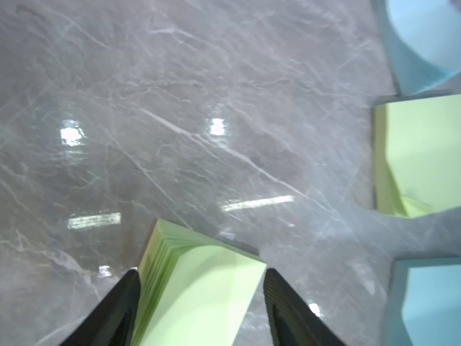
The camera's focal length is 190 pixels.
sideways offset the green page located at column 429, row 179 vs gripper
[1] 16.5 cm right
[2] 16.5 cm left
[1] 16.5 cm right

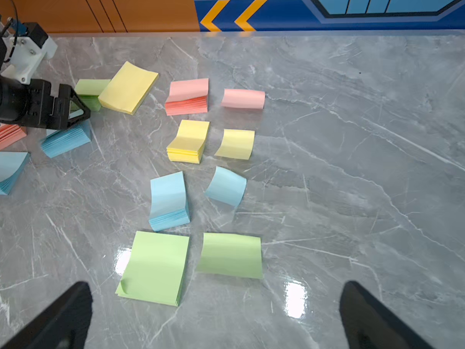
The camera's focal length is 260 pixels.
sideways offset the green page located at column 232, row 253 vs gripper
2.0 cm right

